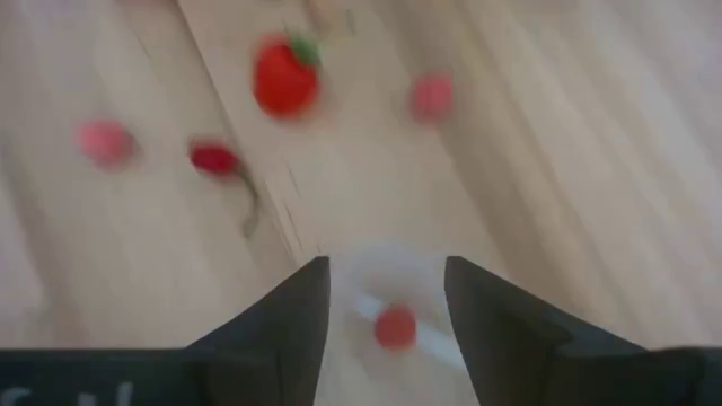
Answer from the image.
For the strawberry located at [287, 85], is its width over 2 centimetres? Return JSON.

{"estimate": true}

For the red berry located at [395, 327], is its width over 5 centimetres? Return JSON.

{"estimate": false}

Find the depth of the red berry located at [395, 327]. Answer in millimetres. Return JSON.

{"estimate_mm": 194}

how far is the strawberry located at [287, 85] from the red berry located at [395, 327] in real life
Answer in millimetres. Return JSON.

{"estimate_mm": 144}

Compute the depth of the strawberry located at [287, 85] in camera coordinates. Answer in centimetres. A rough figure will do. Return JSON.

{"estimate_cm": 20}

